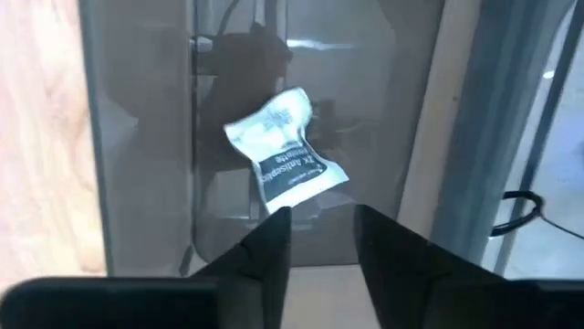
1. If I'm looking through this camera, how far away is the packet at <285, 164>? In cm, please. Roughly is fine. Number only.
14
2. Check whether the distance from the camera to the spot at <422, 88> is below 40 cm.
Yes
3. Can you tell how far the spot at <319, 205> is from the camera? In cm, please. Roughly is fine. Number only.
16
